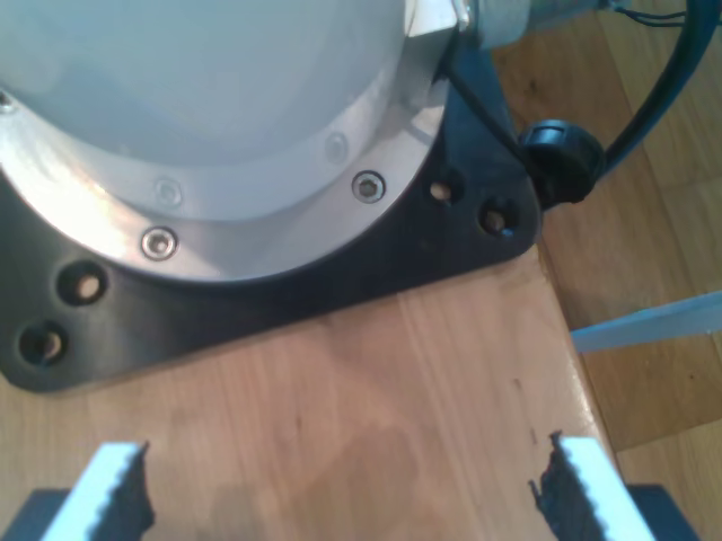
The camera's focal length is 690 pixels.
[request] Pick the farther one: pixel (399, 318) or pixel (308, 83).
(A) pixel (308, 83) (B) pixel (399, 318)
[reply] (B) pixel (399, 318)
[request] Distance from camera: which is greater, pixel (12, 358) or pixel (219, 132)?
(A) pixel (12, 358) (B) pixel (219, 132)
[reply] (A) pixel (12, 358)
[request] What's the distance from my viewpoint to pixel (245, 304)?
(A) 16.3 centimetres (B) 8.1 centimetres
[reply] (A) 16.3 centimetres
